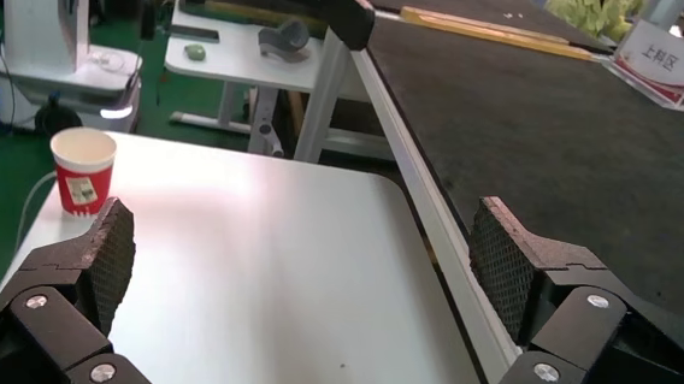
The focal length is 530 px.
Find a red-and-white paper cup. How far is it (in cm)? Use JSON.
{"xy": [82, 167], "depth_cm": 70.4}
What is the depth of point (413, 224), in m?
0.877
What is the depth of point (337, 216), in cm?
86.9
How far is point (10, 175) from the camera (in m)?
2.122
